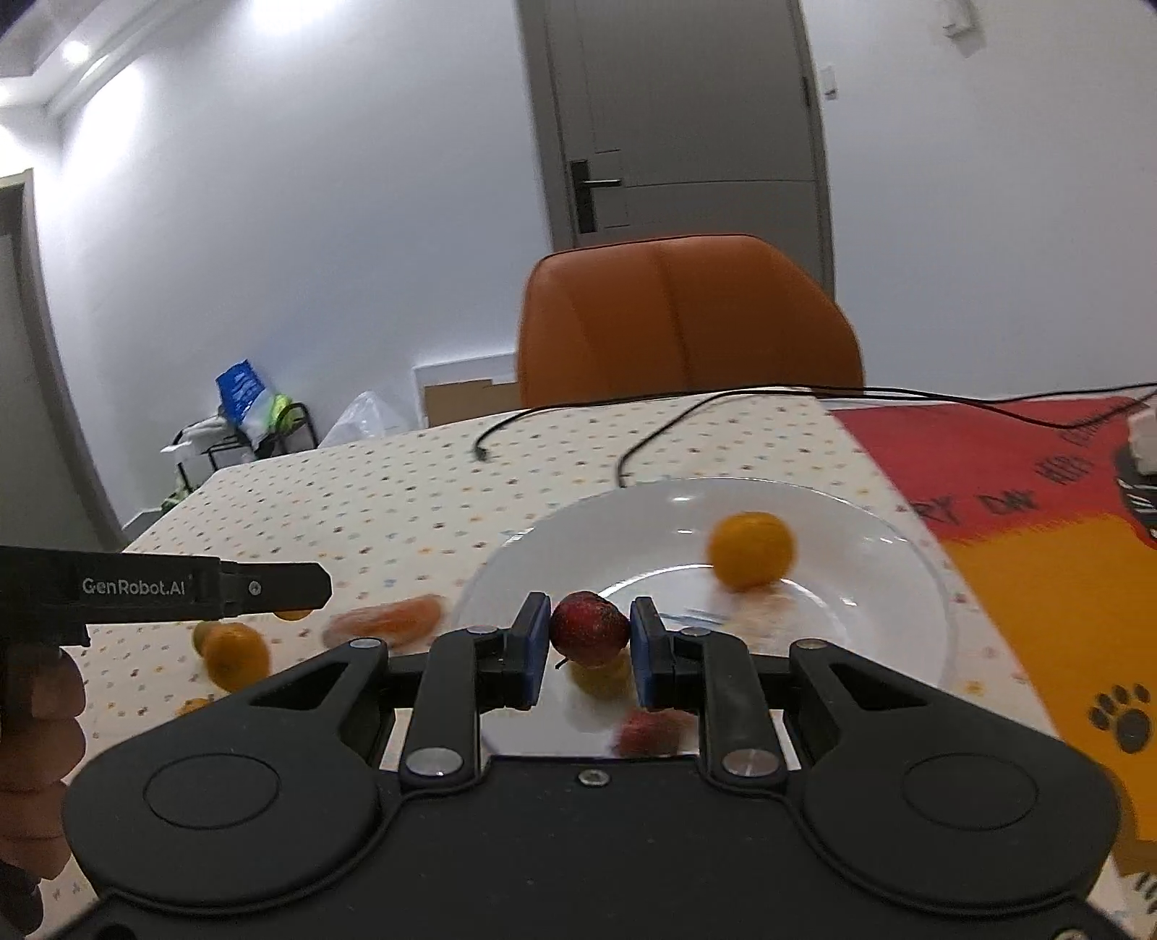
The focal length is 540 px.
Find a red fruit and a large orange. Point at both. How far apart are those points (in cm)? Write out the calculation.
Red fruit: at (588, 627), depth ≈ 12.5 cm
Large orange: at (749, 547), depth ≈ 24.6 cm
Offset across the image ≈ 7.4 cm
Depth offset = 24.6 − 12.5 = 12.1 cm
Distance = √(offset across the image² + depth offset²) = √(7.4² + 12.1²) = 14.2 cm
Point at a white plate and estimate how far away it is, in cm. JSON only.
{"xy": [861, 588], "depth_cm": 22.9}
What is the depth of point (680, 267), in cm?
69.6
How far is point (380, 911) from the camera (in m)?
0.033
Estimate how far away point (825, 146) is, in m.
1.362
